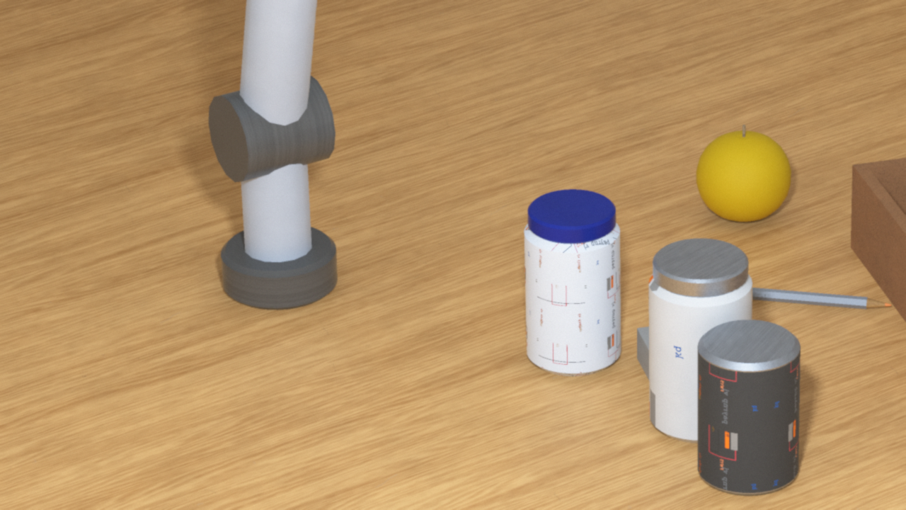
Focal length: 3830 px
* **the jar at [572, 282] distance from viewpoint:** 2.9 m
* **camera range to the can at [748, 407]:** 2.7 m
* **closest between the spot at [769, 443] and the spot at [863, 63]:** the spot at [769, 443]
